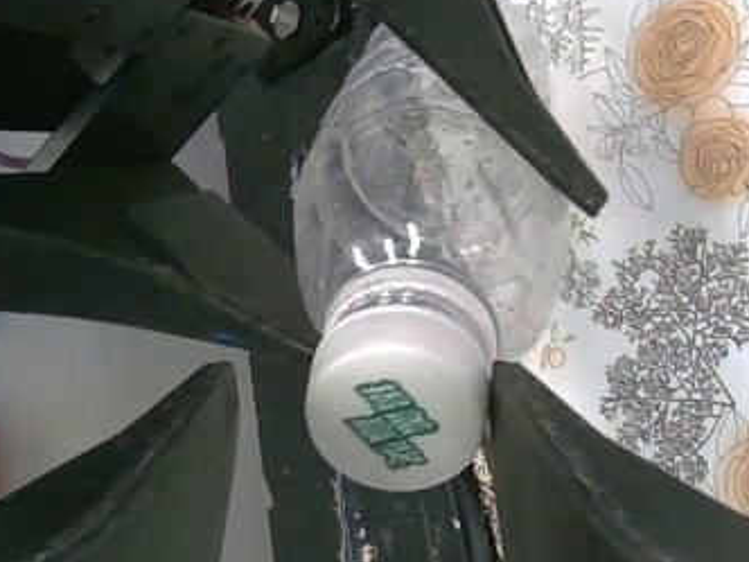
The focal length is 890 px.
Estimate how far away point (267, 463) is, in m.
0.441
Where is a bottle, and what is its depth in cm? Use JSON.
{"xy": [432, 235], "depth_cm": 16.6}
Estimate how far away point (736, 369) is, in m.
0.277
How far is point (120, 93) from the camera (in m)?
0.172
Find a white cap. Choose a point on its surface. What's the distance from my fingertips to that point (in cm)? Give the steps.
Where the fingertips would meet: at (362, 381), depth ≈ 14.9 cm
White cap: at (398, 393), depth ≈ 14.0 cm
Ahead = object depth - fingertip depth = 14.0 - 14.9 = -0.9 cm
Right of the fingertips ≈ 0.6 cm
Down from the fingertips ≈ 0.1 cm
Straight-line distance = sqrt(ahead^2 + right^2 + down^2) = sqrt((-0.9)^2 + 0.6^2 + 0.1^2) = 1.1 cm
